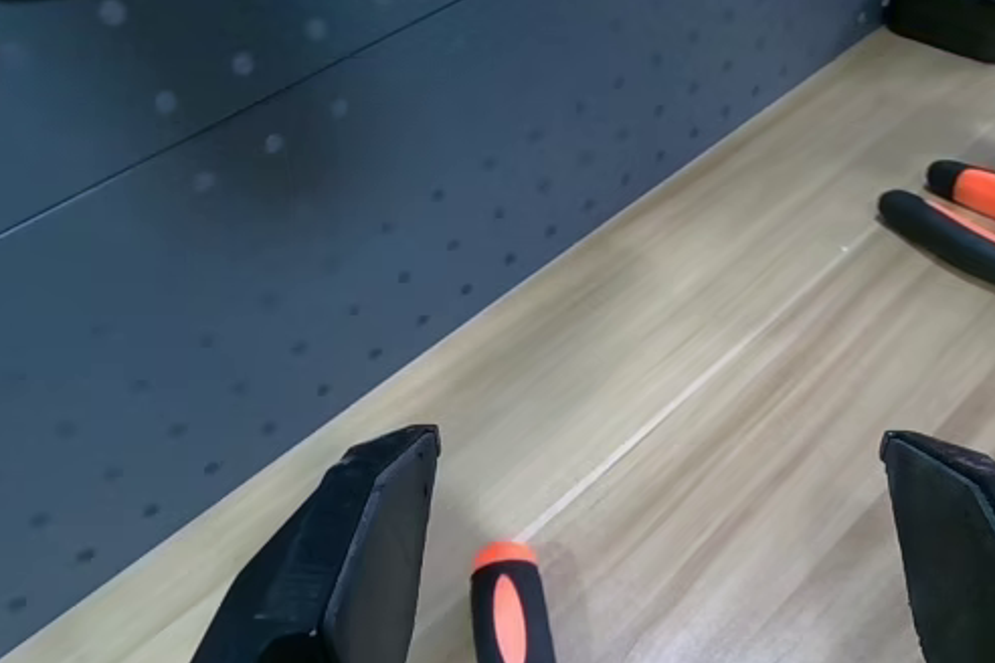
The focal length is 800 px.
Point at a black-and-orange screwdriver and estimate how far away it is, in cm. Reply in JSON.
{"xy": [508, 599], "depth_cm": 24.2}
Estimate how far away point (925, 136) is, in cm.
40.0
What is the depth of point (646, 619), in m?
0.254
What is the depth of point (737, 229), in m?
0.368
